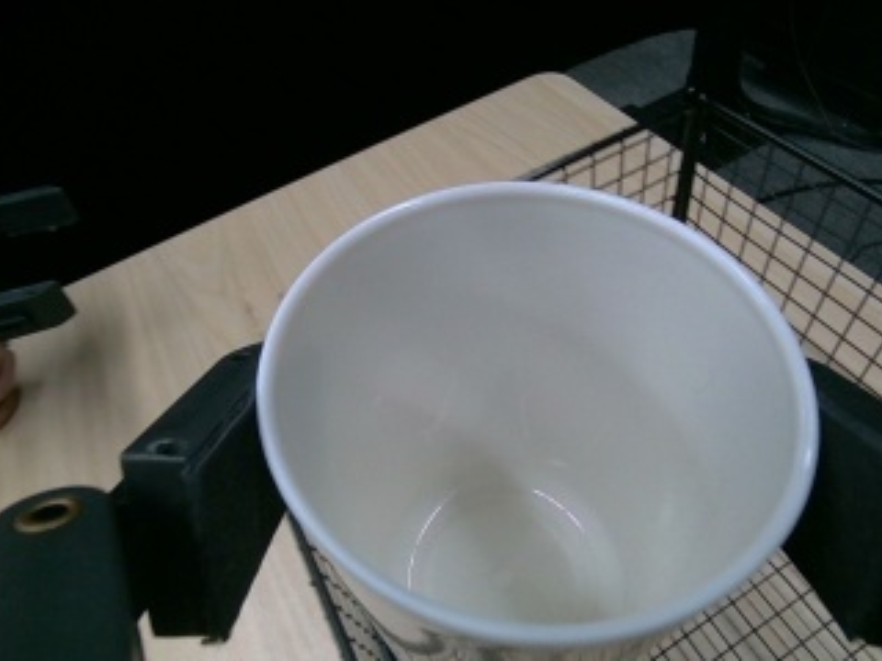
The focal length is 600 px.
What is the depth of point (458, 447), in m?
0.132
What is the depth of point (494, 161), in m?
0.482
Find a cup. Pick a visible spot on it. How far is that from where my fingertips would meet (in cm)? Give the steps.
Where the fingertips would meet: at (501, 365), depth ≈ 11.2 cm
Cup: at (538, 414), depth ≈ 12.6 cm
Ahead = object depth − fingertip depth = 12.6 − 11.2 = 1.4 cm
Right of the fingertips ≈ 0.9 cm
Down from the fingertips ≈ 1.1 cm
Distance = √(ahead² + right² + down²) = √(1.4² + 0.9² + 1.1²) = 2.0 cm
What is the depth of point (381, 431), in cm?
10.7
